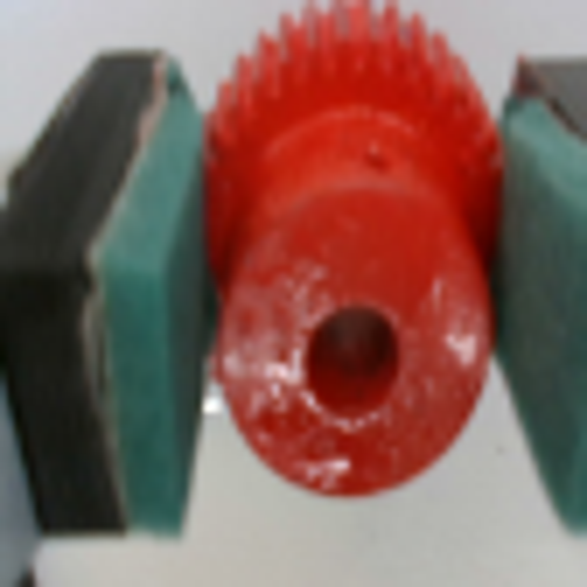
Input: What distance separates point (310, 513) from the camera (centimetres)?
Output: Around 35.1 cm
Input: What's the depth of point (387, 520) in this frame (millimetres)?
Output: Around 351 mm
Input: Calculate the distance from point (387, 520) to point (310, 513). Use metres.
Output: Around 0.055 m
